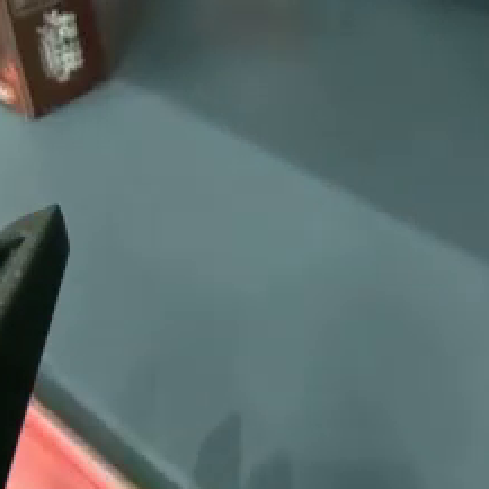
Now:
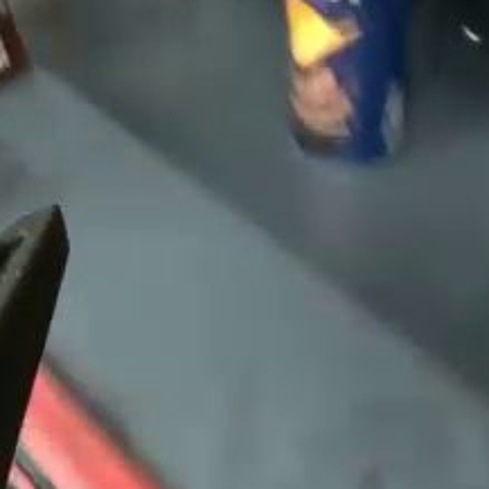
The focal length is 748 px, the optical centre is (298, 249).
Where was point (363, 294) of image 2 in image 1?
out of view
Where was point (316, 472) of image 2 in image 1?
out of view
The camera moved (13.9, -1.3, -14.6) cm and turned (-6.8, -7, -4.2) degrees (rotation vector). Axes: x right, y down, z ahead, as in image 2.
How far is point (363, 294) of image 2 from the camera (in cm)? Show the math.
Match in image 1: out of view, so can't triangulate
Depth: about 37.9 cm
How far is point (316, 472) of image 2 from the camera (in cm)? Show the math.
Match in image 1: out of view, so can't triangulate
Depth: about 32.3 cm
